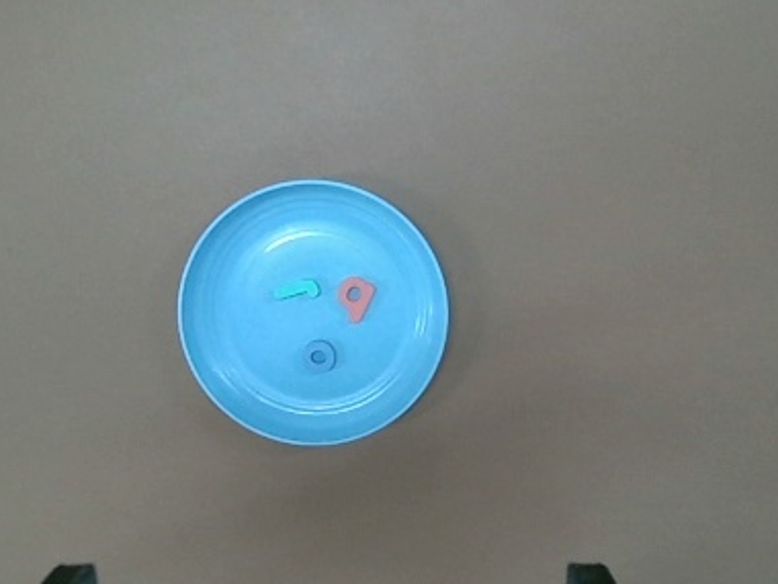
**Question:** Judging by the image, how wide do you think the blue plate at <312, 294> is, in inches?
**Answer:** Approximately 7.7 in.

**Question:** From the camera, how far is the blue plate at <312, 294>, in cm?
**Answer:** Approximately 59.5 cm.

